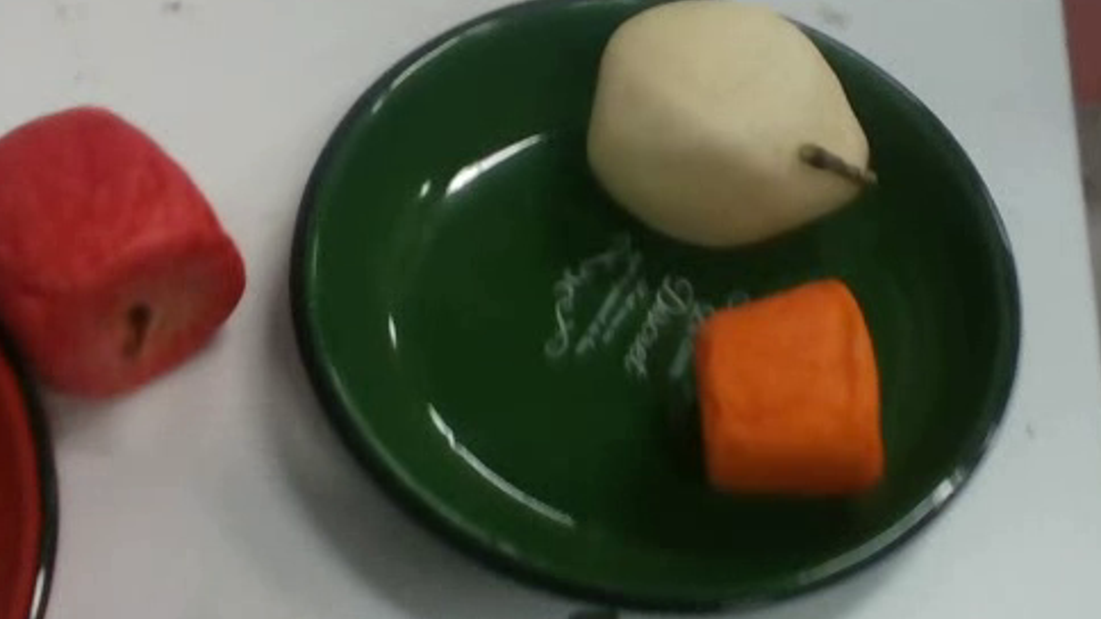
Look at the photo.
A gripper closing on the carrot chunk at (783, 362) needs an opening of about 48 millimetres.
The segment joining the green plate at (497, 324) and the pear at (729, 139) has a length of 93 millimetres.
The width across the pear at (729, 139) works out to 79 millimetres.
From the viewpoint of this photo, the carrot chunk at (783, 362) is 382 millimetres away.
The pear at (729, 139) has a depth from the camera of 412 millimetres.
